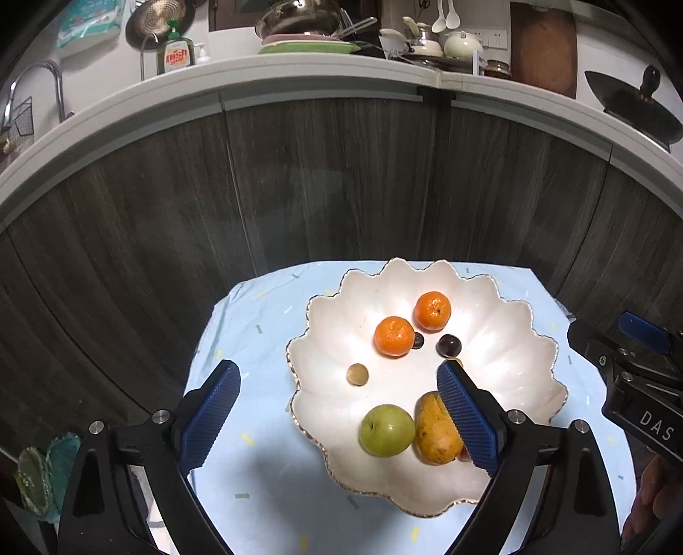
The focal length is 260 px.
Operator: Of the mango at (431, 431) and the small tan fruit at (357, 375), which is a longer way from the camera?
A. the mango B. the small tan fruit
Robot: B
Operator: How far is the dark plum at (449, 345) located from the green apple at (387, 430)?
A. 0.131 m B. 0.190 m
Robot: A
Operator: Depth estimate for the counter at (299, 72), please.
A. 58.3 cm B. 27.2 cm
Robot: B
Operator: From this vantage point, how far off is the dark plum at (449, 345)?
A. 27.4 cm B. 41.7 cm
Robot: A
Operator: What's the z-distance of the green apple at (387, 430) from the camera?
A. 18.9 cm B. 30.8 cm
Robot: A
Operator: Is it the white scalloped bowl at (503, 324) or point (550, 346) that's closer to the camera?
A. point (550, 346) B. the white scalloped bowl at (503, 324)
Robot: A
